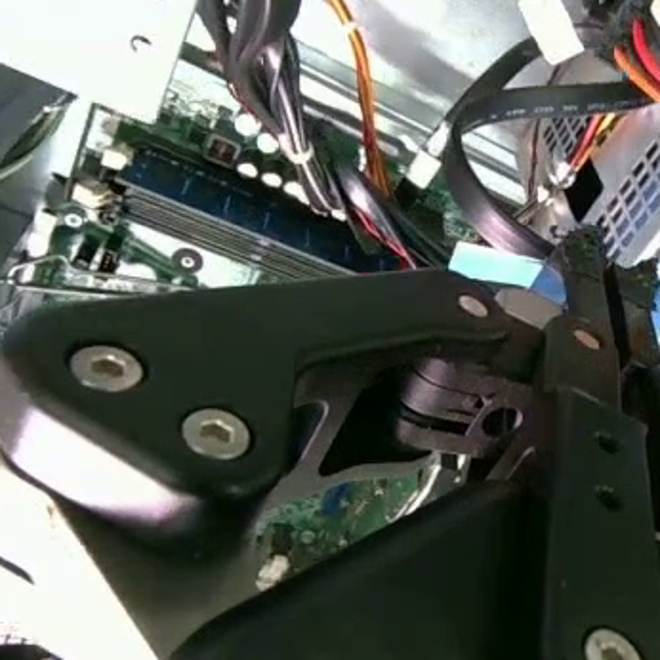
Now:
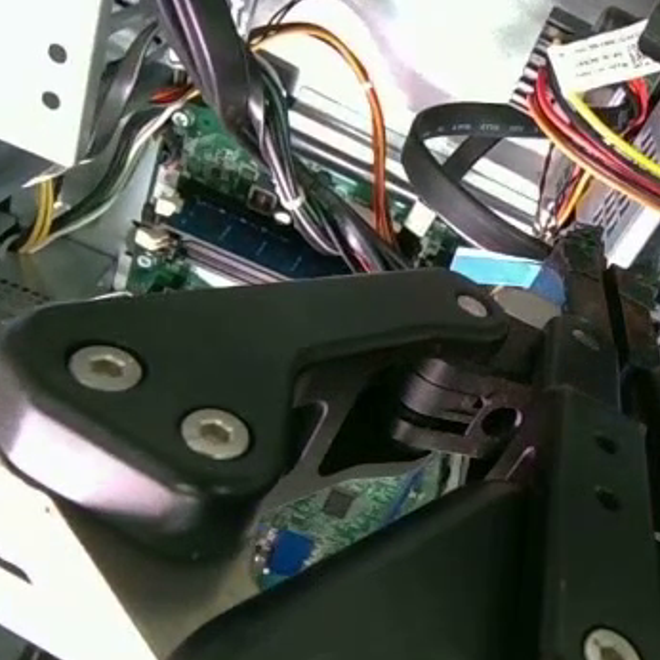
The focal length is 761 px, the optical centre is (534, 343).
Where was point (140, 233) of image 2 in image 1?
[78, 189]
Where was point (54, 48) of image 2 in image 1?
out of view
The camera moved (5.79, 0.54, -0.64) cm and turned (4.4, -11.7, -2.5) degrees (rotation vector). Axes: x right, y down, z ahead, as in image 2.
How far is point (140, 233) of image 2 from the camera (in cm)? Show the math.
In image 1: (78, 189)
Lens distortion: too large to triangulate
Depth ≈ 30.7 cm
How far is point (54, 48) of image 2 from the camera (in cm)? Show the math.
In image 1: out of view, so can't triangulate
Depth ≈ 14.2 cm
